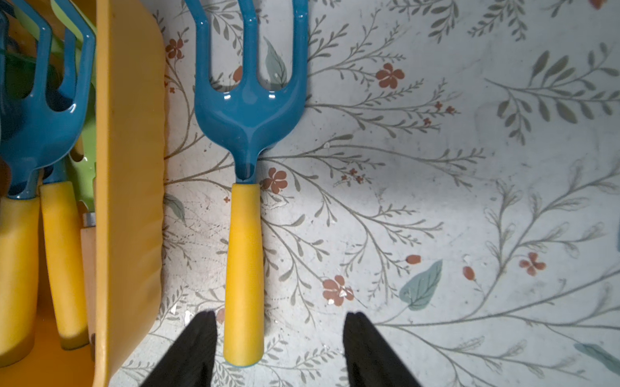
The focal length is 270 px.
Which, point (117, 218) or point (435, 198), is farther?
point (435, 198)

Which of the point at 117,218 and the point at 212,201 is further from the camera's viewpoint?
the point at 212,201

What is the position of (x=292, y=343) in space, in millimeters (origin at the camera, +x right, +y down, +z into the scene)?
(-13, 93, 185)

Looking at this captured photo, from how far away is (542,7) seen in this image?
0.508ft

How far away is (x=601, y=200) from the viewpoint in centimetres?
16.5

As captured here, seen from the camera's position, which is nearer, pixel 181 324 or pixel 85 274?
pixel 85 274

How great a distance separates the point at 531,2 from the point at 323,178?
0.15m

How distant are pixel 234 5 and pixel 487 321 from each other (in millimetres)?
241

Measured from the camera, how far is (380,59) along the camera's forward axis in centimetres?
16.2

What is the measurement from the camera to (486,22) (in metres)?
0.16

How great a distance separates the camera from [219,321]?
0.19 m

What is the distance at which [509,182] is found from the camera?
166 millimetres

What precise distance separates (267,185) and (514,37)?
16.4 cm

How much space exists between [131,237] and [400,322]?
0.17 meters

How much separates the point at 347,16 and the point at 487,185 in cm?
12.5

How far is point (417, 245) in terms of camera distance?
6.81 inches

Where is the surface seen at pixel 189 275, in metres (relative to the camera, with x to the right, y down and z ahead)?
(-0.086, 0.054, 0.186)

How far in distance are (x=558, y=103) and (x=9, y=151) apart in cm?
32.3

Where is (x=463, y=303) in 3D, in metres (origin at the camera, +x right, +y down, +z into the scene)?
(0.091, 0.061, 0.175)

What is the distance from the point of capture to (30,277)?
160mm

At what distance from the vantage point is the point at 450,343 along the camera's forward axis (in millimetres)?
179
